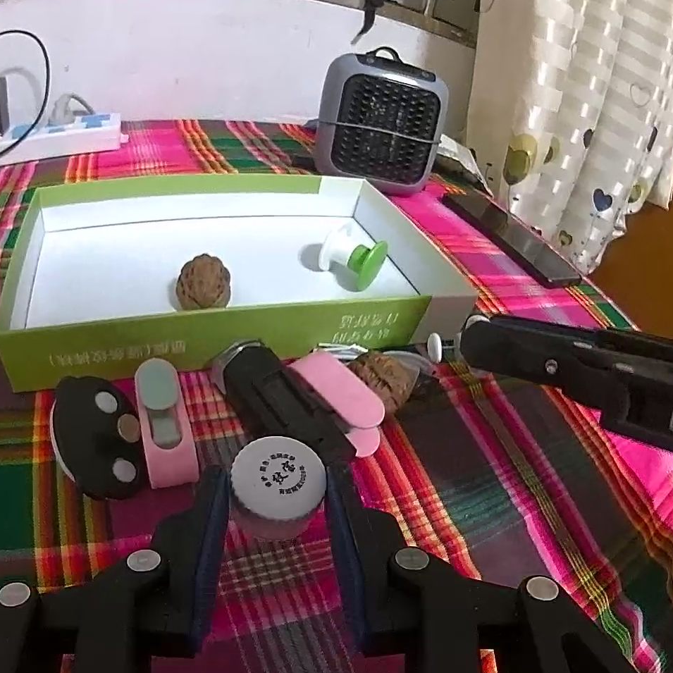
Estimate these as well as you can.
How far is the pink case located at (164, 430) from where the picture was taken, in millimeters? about 148 millimeters
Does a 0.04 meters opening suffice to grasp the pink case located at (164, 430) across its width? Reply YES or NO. YES
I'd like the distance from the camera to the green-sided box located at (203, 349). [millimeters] about 184 millimeters
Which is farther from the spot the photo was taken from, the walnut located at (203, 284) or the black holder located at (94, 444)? the walnut
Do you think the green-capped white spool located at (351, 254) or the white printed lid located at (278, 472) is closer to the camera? the white printed lid
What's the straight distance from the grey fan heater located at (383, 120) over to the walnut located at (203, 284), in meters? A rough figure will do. about 0.26 meters
